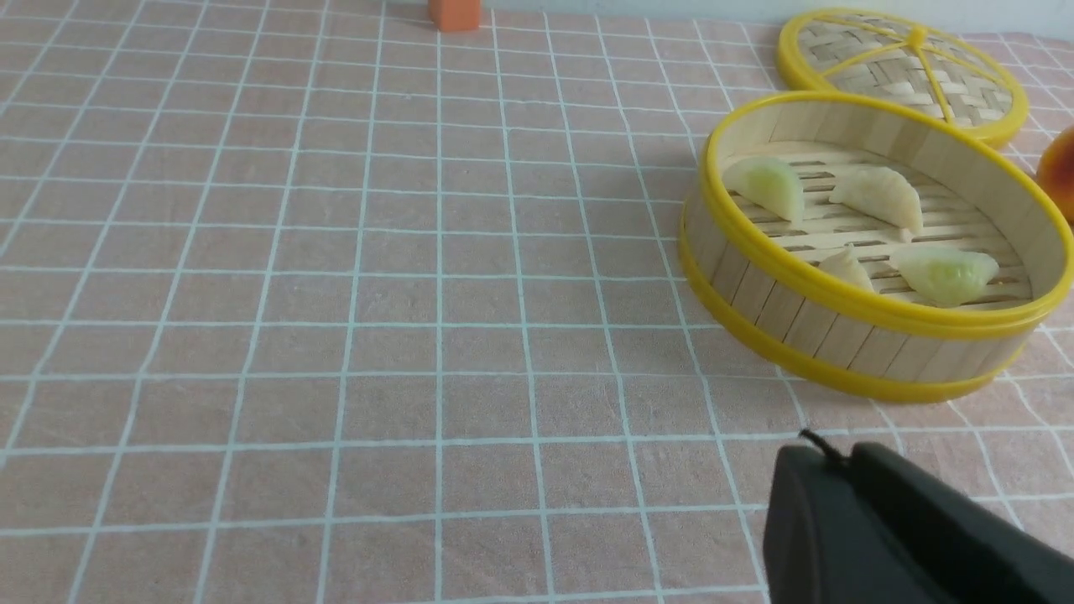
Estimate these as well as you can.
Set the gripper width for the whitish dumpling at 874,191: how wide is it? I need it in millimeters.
31 mm
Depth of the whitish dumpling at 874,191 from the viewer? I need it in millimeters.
491 mm
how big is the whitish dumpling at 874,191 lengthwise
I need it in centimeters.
5.4 cm
